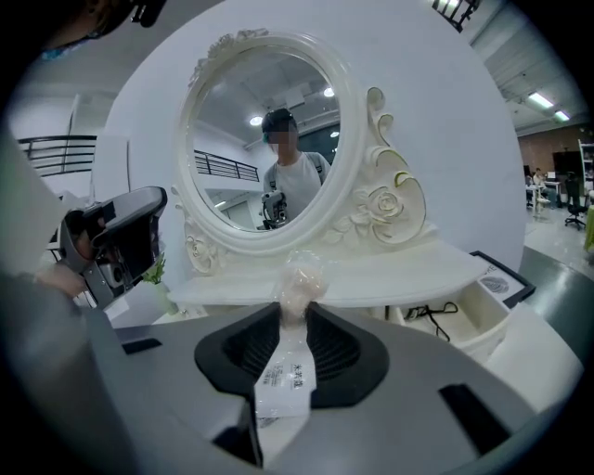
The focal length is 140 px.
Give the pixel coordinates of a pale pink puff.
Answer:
(298,278)

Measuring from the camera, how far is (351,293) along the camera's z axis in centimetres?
18.4

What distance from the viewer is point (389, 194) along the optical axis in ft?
0.720

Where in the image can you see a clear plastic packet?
[288,376]

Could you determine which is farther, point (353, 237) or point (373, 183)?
point (353, 237)

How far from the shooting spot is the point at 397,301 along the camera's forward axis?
14.4cm

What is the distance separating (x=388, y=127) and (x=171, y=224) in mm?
695

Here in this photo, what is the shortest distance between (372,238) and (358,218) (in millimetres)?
51

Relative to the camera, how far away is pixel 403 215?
23.6 cm

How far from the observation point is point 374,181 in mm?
236

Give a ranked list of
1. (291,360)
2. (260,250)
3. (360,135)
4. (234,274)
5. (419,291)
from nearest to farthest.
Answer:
1. (419,291)
2. (291,360)
3. (360,135)
4. (260,250)
5. (234,274)

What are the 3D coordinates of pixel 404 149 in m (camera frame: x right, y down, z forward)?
(0.200, -0.161, 0.202)

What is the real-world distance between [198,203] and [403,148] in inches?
20.03

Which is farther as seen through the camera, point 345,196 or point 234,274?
point 234,274

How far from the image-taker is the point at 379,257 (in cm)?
25.6

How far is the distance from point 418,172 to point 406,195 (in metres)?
0.054

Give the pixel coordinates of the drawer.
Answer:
[483, 314]

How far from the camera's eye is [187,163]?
13.81 inches

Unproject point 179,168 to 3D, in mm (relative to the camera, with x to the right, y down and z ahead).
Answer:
(-363, -205, 330)

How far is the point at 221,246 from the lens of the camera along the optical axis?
366mm
